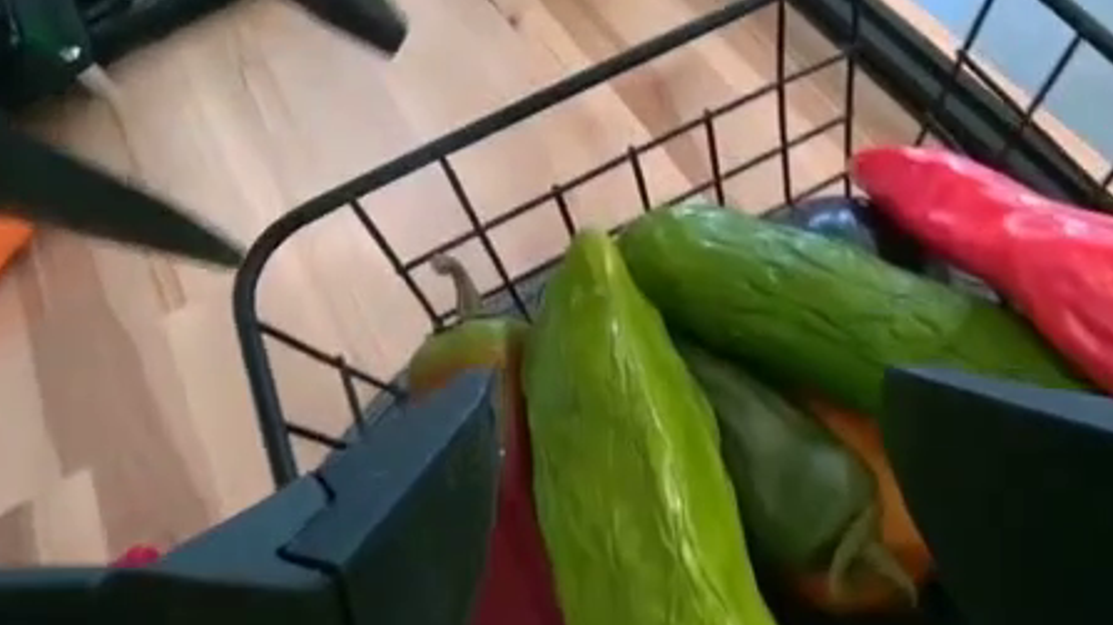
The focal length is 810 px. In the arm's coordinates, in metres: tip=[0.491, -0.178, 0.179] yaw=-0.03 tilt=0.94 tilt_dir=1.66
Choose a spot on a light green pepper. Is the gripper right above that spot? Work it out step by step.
Light green pepper: pixel (643, 484)
Going straight down, the gripper lands at: (723, 535)
Gap right in the picture: about -0.016 m
Gap up in the picture: about 0.010 m
Picture right, in the arm's axes = (cos(yaw), sin(yaw)) = (cos(-0.03), sin(-0.03)) = (1.000, -0.030)
Picture up, in the arm's axes = (-sin(yaw), cos(yaw)) = (0.030, 1.000)
Move = gap right * picture right + gap up * picture up = -0.016 * (1.000, -0.030) + 0.010 * (0.030, 1.000) = (-0.016, 0.010) m
Target = tip + move = (0.491, -0.178) + (-0.016, 0.010) = (0.475, -0.168) m
Distance to move = sqrt((-0.016)^2 + 0.010^2) = 0.019 m
Lined up (within 0.02 m)? 0.019 < 0.02, so yes
